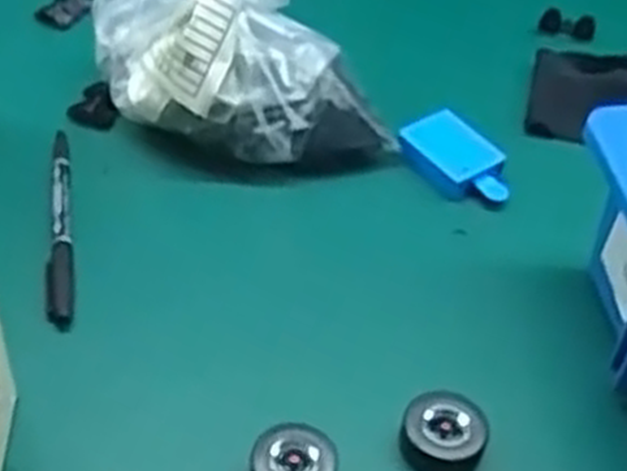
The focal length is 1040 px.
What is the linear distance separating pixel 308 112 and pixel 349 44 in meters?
0.12

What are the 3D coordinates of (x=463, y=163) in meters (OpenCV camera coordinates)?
(0.083, -0.040, 0.592)

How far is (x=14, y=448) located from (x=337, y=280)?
0.19 metres

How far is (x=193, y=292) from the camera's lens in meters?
0.54

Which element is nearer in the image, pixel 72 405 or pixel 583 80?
pixel 72 405

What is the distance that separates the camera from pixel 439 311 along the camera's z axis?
1.761ft

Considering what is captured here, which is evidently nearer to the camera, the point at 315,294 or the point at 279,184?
the point at 315,294

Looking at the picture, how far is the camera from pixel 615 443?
1.597 ft

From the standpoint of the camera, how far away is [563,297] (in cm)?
53.9

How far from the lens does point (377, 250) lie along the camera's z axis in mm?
566

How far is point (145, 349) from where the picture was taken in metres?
0.51

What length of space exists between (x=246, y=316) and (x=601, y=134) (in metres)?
0.19

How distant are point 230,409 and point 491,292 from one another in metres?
0.15

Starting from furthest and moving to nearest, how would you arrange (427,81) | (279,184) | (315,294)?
1. (427,81)
2. (279,184)
3. (315,294)

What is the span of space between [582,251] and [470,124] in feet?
0.39

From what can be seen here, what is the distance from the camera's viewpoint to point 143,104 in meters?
0.59

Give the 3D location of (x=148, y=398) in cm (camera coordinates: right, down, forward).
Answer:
(-7.9, 7.8, 49.2)

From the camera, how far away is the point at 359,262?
561mm

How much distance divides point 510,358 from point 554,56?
0.768 feet

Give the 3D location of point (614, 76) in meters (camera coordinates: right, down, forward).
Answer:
(0.183, -0.097, 0.657)

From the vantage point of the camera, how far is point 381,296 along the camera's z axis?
1.789ft

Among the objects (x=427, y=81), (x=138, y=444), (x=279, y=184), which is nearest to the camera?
(x=138, y=444)

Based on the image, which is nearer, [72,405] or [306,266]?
[72,405]
